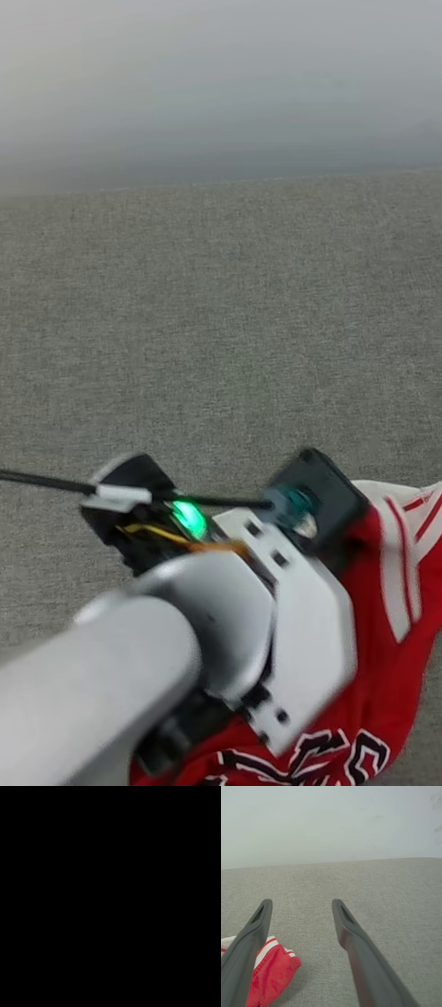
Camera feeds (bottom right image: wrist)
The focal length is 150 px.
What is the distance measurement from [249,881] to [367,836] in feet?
1.382

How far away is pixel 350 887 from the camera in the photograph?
1.009ft

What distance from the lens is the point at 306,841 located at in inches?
21.20

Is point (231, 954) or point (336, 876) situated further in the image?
point (336, 876)

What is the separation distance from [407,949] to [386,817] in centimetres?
44.9

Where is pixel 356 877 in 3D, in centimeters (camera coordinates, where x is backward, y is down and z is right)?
(-33.8, -4.0, 5.0)

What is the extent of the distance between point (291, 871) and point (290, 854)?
0.725 ft

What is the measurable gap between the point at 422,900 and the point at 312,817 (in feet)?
1.327

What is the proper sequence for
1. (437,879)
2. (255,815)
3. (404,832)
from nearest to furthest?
(437,879) → (255,815) → (404,832)

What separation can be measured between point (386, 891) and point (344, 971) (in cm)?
17.2

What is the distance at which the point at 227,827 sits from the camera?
48.1cm

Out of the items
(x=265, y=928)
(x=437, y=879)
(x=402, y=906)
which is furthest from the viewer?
(x=437, y=879)

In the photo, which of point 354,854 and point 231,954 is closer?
point 231,954

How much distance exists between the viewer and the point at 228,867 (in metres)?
0.579

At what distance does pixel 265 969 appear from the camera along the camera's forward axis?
144 millimetres

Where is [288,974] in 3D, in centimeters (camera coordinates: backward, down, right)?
(-14.9, 8.1, -4.3)

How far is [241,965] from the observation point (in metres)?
0.055

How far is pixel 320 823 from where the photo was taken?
0.506 metres

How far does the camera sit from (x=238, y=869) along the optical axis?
0.404 meters

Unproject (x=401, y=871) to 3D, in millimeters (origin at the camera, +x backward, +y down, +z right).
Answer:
(-364, -56, 151)

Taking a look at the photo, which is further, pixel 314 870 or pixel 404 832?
pixel 404 832

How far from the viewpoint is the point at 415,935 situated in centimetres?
22.5

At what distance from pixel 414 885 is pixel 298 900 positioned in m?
0.222
